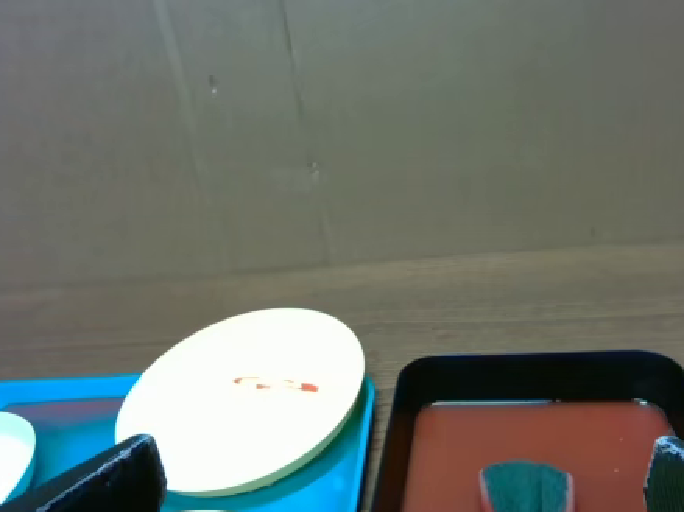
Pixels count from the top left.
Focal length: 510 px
Euclidean distance to the sponge located at (x=525, y=487) from fingertips ... 20 cm
